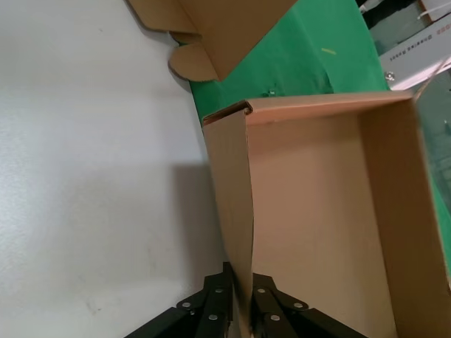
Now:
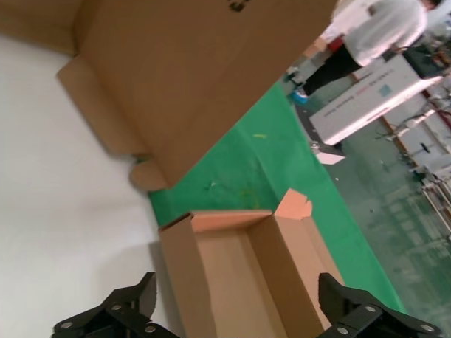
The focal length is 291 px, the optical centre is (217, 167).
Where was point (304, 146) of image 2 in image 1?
[378, 74]
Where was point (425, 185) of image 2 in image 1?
out of view
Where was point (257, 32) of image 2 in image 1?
out of view
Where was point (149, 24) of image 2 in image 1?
out of view
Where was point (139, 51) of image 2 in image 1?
out of view
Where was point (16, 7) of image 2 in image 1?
out of view
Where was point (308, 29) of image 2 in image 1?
out of view
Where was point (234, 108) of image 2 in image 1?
out of view
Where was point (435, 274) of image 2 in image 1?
out of view
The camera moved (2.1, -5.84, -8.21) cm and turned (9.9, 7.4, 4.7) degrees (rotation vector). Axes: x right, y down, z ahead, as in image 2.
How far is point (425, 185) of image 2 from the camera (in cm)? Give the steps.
In image 1: out of view, so can't triangulate
Depth ≈ 538.5 cm
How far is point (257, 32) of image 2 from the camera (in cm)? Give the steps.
In image 1: out of view, so can't triangulate
Depth ≈ 25.6 cm
